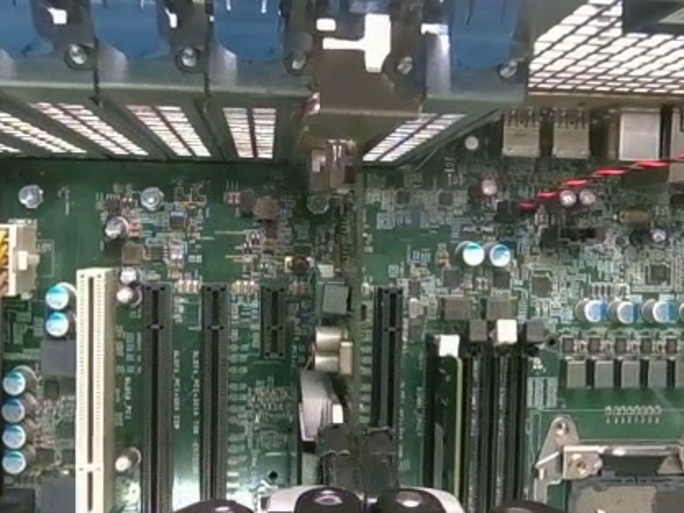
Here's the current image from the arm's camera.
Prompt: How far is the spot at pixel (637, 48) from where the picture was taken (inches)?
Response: Maybe 6.3 inches.

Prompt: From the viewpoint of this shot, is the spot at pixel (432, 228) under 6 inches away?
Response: no

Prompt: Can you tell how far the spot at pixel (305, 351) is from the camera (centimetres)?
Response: Roughly 23.0 centimetres from the viewpoint.

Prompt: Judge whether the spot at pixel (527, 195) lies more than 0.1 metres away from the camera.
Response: yes

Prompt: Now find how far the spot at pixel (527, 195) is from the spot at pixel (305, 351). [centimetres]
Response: About 9.9 centimetres, straight-line.

